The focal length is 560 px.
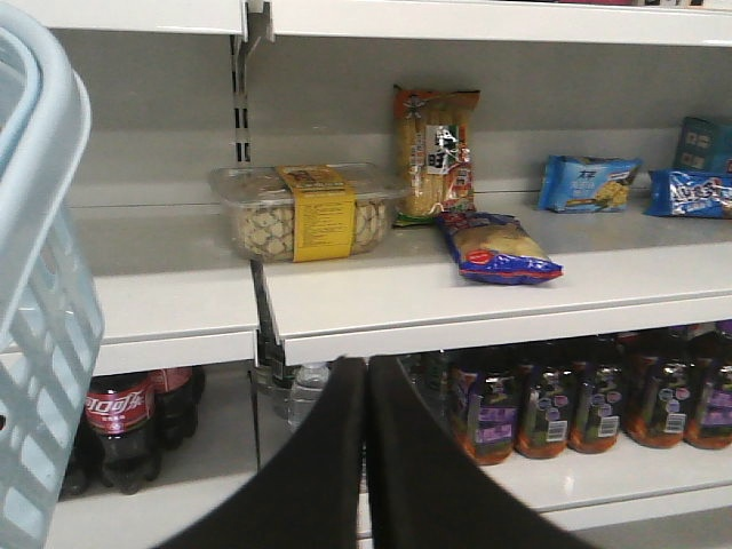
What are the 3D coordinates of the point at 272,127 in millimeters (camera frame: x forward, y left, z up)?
(819, 143, 187)

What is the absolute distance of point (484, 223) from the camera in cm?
74.1

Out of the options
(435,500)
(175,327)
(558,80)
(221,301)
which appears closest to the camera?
(435,500)

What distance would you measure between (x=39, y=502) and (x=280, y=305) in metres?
0.402

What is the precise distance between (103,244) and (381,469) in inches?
28.42

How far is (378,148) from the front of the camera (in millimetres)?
870

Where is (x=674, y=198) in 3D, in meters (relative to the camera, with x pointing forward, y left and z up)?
(0.897, -0.472, 0.092)

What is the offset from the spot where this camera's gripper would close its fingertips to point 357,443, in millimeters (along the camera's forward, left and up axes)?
(-37, 2, 3)

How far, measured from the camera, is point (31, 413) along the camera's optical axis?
18.5cm

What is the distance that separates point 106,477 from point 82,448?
1.84 inches

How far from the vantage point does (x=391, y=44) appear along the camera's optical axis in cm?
81.1

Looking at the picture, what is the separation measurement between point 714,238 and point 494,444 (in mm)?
437

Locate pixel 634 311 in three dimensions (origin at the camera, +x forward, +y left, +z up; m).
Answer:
(0.631, -0.289, -0.060)

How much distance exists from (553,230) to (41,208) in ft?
2.540

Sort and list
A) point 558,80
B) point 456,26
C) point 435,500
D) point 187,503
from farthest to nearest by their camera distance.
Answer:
point 558,80 > point 187,503 > point 456,26 > point 435,500

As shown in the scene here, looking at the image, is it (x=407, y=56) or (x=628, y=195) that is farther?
(x=628, y=195)

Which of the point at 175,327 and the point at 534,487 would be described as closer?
the point at 175,327

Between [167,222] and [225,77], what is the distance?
21.7 cm

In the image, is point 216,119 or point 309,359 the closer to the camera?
point 309,359

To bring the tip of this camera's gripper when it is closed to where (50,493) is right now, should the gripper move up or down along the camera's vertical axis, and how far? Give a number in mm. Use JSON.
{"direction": "down", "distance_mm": 54}

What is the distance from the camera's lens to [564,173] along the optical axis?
2.860ft

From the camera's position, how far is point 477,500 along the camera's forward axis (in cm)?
6.8

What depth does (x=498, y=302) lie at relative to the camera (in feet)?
2.017

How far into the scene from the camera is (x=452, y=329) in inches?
22.81

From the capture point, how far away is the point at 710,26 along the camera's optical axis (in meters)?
0.519

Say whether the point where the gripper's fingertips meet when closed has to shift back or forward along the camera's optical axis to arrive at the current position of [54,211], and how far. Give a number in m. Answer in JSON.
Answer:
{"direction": "forward", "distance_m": 0.033}

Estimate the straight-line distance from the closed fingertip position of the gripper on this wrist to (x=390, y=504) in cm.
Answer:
5.2
